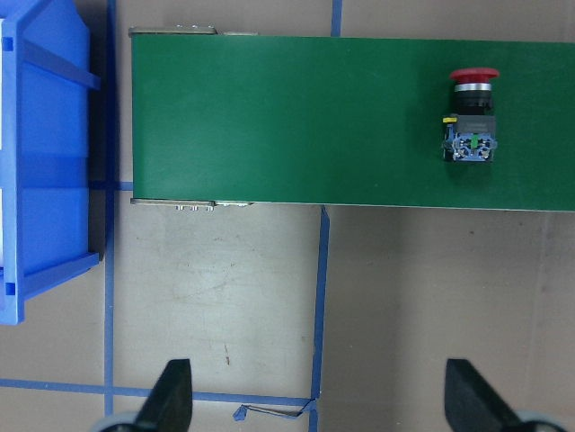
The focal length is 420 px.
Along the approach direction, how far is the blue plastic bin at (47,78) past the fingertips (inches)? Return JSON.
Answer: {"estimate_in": 8.7}
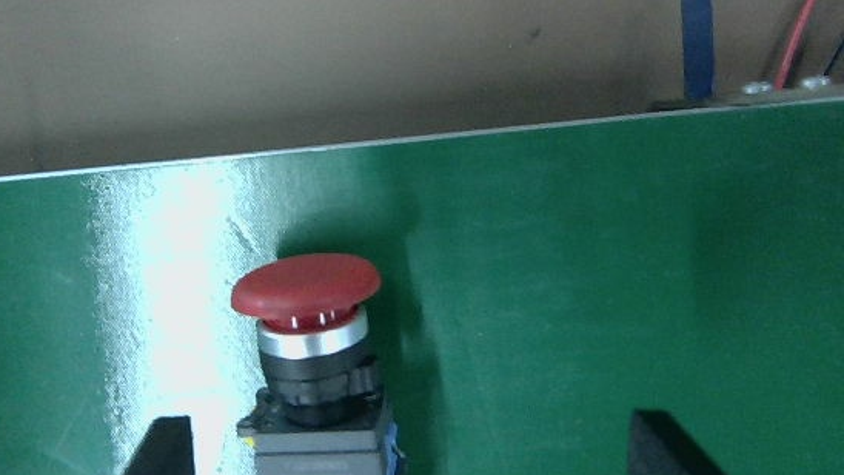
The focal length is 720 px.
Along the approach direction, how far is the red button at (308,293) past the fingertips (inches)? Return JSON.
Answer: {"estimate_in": 1.0}
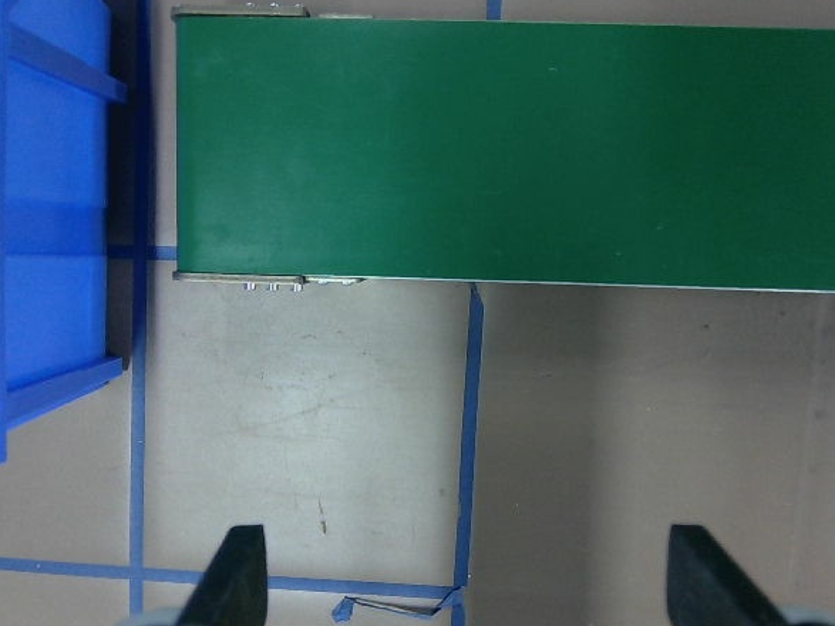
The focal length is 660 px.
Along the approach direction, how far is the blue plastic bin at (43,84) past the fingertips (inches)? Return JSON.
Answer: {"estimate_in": 8.9}
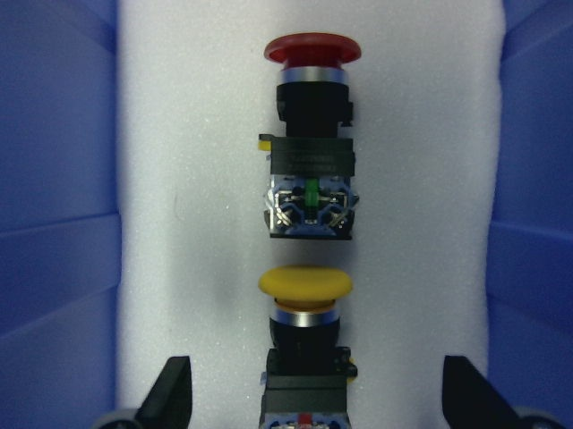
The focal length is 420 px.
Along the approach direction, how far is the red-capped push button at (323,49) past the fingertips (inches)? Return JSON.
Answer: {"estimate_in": 0.3}
